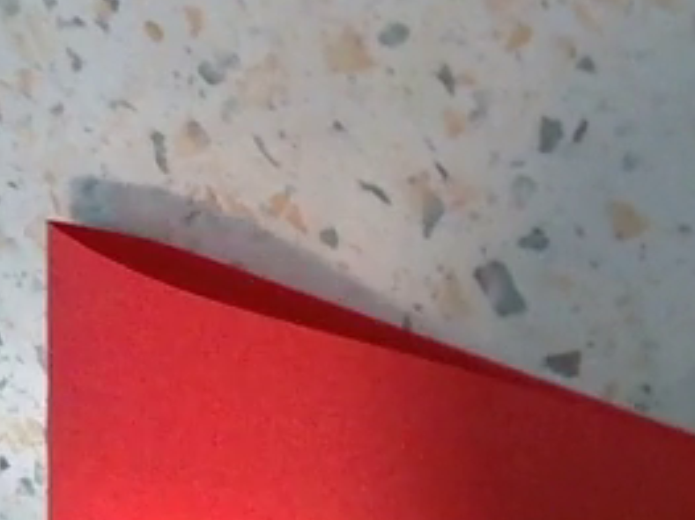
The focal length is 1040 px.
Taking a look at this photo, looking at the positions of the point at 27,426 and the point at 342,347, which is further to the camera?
the point at 27,426

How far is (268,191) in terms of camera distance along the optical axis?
0.092 metres

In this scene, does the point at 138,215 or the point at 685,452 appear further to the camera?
the point at 138,215

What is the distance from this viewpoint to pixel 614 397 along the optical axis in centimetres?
7.7

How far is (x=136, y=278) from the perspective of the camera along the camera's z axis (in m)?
0.100

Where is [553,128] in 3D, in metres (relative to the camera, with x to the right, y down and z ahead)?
(0.015, -0.010, 0.075)

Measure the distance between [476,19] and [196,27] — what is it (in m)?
0.027

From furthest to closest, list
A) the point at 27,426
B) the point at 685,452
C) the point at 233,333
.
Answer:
1. the point at 27,426
2. the point at 233,333
3. the point at 685,452

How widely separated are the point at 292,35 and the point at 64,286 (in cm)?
3.7

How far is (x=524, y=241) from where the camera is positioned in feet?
0.258

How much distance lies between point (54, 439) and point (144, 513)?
1.4 centimetres

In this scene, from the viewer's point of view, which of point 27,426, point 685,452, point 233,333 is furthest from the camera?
point 27,426

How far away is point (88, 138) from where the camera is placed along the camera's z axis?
10.4cm

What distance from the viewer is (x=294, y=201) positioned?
9.1cm

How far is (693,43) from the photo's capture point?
0.068 m

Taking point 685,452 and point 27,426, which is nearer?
point 685,452

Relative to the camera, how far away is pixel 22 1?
10.5 centimetres

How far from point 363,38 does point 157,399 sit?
41 millimetres

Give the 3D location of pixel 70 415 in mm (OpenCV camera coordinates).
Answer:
(-28, 16, 111)

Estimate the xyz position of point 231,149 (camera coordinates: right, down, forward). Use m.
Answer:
(-0.010, -0.009, 0.094)

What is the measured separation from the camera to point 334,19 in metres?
0.085

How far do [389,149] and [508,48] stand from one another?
13 millimetres

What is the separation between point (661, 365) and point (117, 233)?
0.055 m
